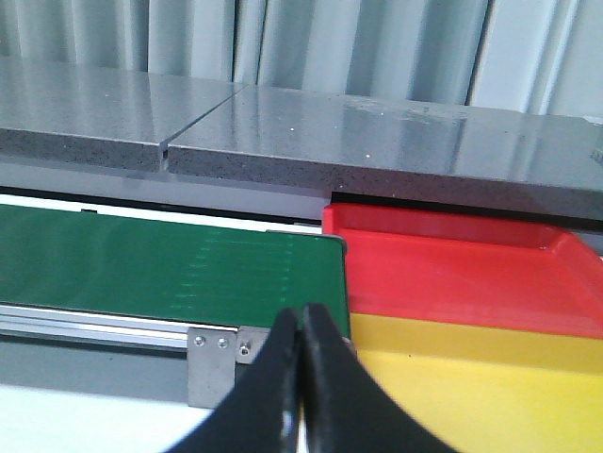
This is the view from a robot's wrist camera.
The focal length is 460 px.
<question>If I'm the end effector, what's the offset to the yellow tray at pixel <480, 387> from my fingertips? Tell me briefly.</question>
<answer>Travel 14.1cm to the right, 18.8cm down and 20.5cm forward.</answer>
